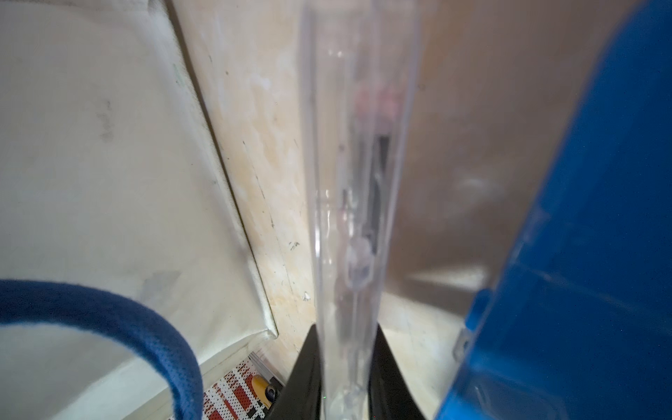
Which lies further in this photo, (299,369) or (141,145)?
(141,145)

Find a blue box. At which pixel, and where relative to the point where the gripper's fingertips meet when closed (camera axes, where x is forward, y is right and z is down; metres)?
(582, 254), offset (-0.048, 0.049, -0.042)

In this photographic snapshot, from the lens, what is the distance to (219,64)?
4.38 inches

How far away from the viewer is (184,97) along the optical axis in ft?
0.440

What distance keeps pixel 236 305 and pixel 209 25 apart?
0.634ft

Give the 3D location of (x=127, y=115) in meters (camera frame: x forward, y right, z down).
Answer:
(0.117, -0.104, -0.043)

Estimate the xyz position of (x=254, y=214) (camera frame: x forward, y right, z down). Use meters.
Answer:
(0.159, -0.055, 0.004)

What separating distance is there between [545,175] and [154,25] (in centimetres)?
16.9

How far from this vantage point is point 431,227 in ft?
0.252

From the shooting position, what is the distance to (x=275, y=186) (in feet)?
0.412

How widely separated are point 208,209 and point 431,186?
149 mm

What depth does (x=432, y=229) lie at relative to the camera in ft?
0.252

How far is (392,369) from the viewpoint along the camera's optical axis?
7.1 cm

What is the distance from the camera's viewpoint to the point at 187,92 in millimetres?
133

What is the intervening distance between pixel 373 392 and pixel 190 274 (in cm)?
15.1

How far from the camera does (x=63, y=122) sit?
0.342 ft

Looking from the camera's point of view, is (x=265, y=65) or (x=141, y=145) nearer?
(x=265, y=65)
